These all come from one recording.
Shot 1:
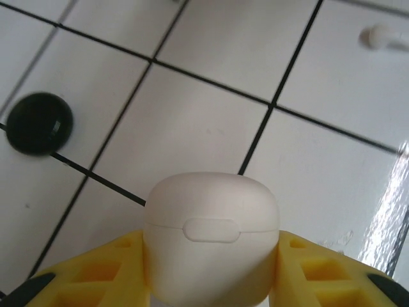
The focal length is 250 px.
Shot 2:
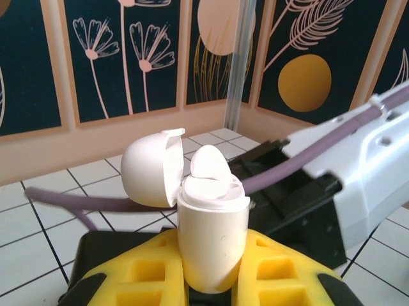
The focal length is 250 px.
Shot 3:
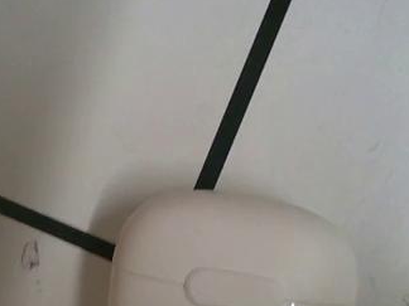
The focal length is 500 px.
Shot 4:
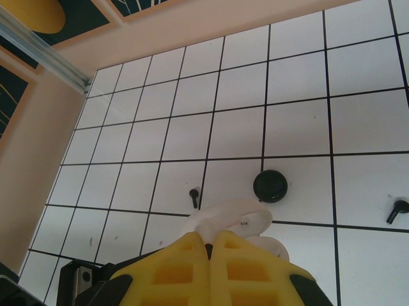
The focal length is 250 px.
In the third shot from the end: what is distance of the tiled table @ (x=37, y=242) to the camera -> About 43.0 cm
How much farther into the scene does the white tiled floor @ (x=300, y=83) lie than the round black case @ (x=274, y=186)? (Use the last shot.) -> About 6.9 cm
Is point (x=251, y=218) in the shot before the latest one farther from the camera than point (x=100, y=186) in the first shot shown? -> No
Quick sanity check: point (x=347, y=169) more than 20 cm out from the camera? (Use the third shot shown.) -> No
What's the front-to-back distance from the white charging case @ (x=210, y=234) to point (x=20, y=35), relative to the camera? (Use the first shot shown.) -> About 15.4 cm
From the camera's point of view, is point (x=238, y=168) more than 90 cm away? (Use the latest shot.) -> No
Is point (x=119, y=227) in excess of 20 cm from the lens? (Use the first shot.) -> No
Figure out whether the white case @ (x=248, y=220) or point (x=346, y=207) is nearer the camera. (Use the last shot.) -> The white case @ (x=248, y=220)
